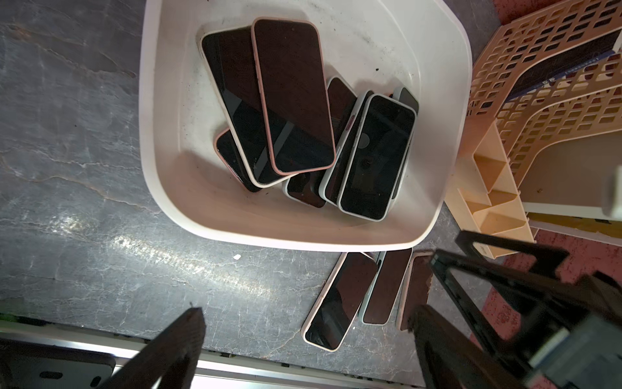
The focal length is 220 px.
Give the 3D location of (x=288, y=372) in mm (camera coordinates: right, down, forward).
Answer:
(-31, 258, 334)

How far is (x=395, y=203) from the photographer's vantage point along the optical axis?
1.161ft

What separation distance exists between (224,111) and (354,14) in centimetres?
21.2

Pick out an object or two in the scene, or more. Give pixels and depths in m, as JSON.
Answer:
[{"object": "phones", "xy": [292, 98], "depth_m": 0.226}]

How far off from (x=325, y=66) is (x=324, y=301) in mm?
308

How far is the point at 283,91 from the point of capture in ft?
0.73

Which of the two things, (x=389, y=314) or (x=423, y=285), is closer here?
(x=389, y=314)

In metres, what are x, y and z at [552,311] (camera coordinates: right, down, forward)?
(0.134, 0.061, 0.119)

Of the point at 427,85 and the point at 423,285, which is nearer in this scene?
the point at 427,85

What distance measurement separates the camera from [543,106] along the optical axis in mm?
358

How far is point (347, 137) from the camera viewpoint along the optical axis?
28.3 cm

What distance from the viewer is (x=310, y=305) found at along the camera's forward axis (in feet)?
1.09

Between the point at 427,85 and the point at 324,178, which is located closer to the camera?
the point at 324,178

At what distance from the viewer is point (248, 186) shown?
244 mm

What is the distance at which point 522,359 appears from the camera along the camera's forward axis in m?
0.13

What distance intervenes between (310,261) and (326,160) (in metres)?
0.15

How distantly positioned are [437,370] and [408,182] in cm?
30.9

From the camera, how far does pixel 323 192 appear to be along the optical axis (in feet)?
0.90
